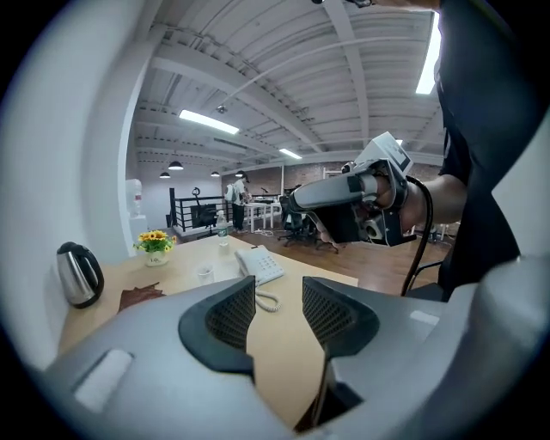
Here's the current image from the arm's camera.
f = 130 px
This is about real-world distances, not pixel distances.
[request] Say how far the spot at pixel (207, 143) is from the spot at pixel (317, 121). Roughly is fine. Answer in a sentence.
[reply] The distance separating the spot at pixel (207, 143) and the spot at pixel (317, 121) is roughly 3.3 m.
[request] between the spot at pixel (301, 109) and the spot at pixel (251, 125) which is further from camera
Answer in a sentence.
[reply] When the spot at pixel (301, 109) and the spot at pixel (251, 125) are compared by camera distance, the farther is the spot at pixel (251, 125).
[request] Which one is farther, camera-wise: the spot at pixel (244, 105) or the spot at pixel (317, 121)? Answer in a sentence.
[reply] Of the spot at pixel (244, 105) and the spot at pixel (317, 121), the more distant from the viewpoint is the spot at pixel (317, 121).
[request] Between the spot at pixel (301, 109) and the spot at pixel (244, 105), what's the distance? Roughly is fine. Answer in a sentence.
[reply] Taking depth into account, the spot at pixel (301, 109) and the spot at pixel (244, 105) are 1.2 m apart.
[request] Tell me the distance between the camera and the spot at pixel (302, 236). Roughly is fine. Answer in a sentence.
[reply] From the lens, the spot at pixel (302, 236) is about 3.0 m away.
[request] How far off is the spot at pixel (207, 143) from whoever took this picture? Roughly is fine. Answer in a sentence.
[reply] The distance between the lens and the spot at pixel (207, 143) is 3.5 m.
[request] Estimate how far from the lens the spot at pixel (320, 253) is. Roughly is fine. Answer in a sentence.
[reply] From the lens, the spot at pixel (320, 253) is about 2.4 m away.
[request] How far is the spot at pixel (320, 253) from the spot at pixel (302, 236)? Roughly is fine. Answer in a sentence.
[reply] A straight line from the spot at pixel (320, 253) to the spot at pixel (302, 236) would be 0.7 m long.
